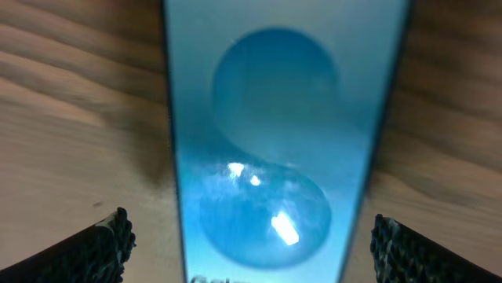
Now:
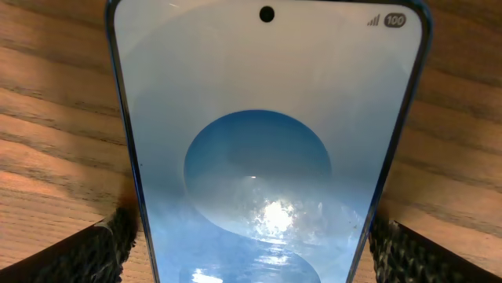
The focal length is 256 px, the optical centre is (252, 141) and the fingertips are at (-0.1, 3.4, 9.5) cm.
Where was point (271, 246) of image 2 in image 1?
[284, 170]
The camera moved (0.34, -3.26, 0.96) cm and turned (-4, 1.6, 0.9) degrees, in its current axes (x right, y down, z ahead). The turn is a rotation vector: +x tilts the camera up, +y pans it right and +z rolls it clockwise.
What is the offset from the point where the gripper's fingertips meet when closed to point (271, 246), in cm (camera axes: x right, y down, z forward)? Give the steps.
Match in image 1: (284, 170)
Lens distortion: small
Corrected for the turn = (284, 170) rotated by (4, -1.6, -0.9) degrees = (277, 152)
Parallax in y = 152 - 246 = -94 px
Pixels from centre = 152 - 141 = 11 px
Depth = (focal length * move down - pixels from centre * move ahead) / parallax = (256 * (-3.26) - 11 * 0.96) / (-94) = (-834.56 - 10.56) / (-94) = -845.12 / (-94) = 9.0 cm
Right of the camera = (x - centre x) * depth / focal length = (271 - 252) * 9.0 / 256 = 0.7 cm
Down from the camera = (y - centre y) * depth / focal length = (246 - 141) * 9.0 / 256 = 3.7 cm
From the fingertips = (right, down, depth) - fingertips = (0.7, 3.7, 9.0) - (-0.1, 3.4, 9.5) = (0.8, 0.3, -0.5) cm
Between the fingers? yes
